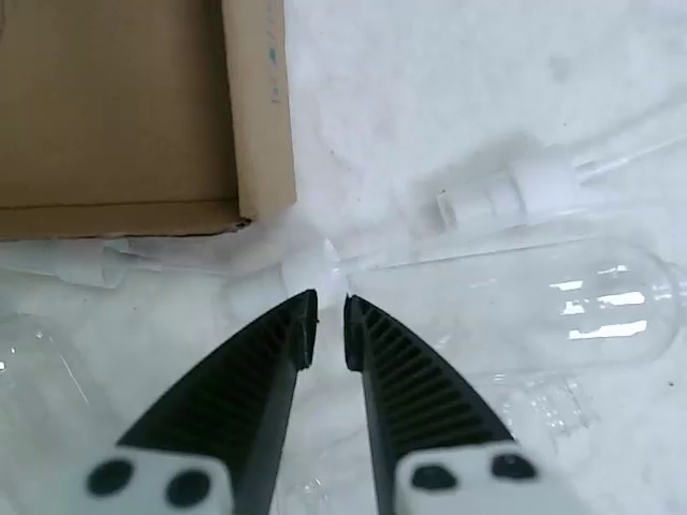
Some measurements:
Prompt: Out of the spot at 457,473 and the spot at 219,171, which is closer in?
Response: spot at 457,473

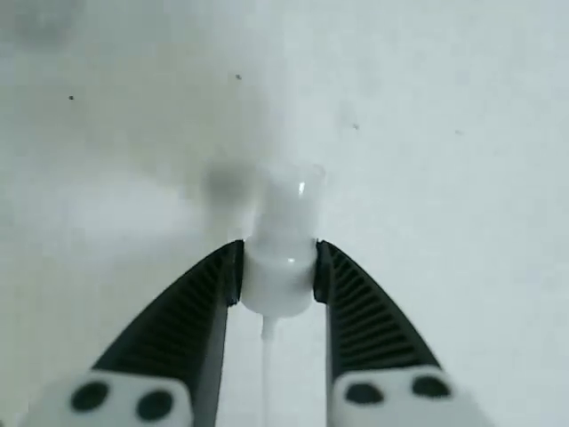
Prompt: Out of the spot at 525,283 and the spot at 181,101, which is closer in?
Response: spot at 181,101

